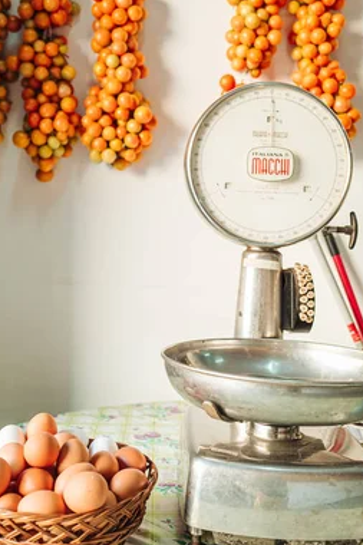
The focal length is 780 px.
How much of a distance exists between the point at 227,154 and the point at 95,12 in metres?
0.62

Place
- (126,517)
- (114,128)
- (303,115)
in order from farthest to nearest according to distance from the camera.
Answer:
(114,128), (303,115), (126,517)

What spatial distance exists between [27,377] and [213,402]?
0.99 meters

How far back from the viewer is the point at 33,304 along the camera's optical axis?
1913 mm

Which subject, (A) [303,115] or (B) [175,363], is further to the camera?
(A) [303,115]

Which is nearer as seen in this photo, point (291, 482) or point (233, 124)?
point (291, 482)

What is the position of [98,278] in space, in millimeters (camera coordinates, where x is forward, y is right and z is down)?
(1915, -205, 16)

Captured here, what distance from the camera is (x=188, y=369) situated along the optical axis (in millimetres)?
1048

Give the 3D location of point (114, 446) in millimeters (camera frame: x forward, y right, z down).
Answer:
(1177, -101, 259)

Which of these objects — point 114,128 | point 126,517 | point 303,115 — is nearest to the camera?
point 126,517

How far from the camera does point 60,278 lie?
75.1 inches

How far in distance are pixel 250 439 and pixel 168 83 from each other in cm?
101

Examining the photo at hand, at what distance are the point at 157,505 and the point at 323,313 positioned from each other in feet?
2.72

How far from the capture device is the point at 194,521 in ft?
3.43

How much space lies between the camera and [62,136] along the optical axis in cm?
178

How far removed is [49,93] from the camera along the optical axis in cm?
175

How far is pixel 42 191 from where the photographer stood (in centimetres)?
188

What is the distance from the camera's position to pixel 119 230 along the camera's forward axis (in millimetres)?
1904

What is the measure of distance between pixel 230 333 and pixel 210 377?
36.6 inches

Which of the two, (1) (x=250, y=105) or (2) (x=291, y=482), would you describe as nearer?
(2) (x=291, y=482)

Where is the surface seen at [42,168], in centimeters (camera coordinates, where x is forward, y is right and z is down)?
(182, -33, -24)

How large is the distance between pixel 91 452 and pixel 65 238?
0.82m

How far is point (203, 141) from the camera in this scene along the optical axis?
1367mm
